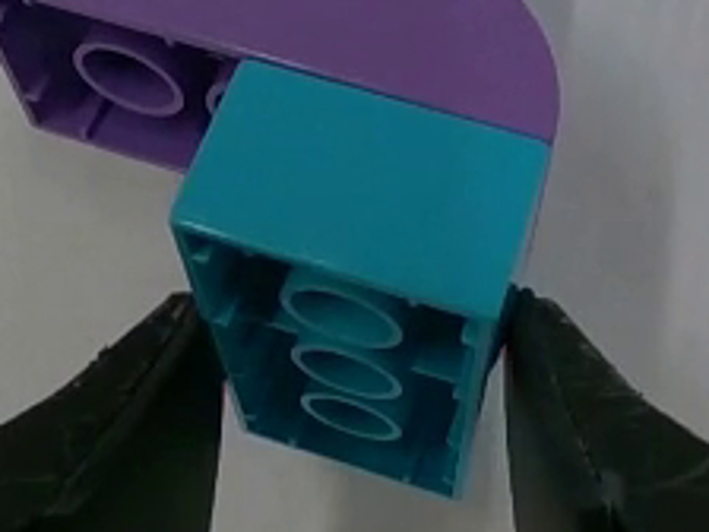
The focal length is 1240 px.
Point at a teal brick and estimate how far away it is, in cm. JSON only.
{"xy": [352, 226], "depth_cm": 11.1}
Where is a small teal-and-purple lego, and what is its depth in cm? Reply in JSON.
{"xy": [276, 20], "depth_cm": 12.0}
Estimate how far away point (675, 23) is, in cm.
16.4
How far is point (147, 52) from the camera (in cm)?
12.5
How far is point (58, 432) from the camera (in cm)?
10.1
